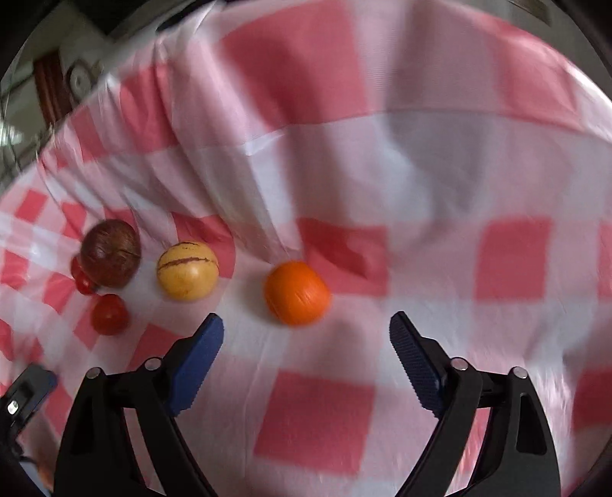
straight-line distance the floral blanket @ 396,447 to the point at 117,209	not found
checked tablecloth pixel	421,172
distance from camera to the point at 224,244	178 mm
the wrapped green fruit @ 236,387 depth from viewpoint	no wrapped green fruit in view
